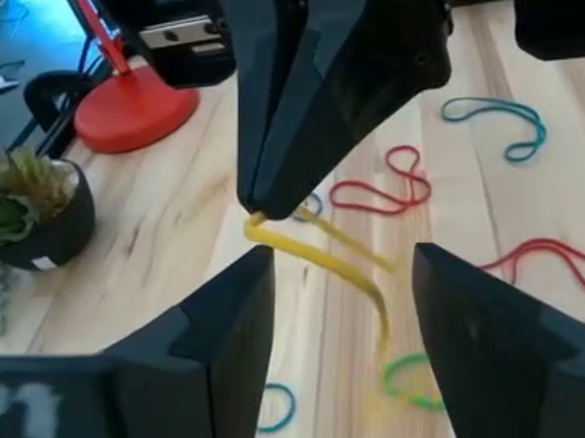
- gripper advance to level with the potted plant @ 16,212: 250 mm.
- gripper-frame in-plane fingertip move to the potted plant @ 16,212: 232 mm to the left, 97 mm down.
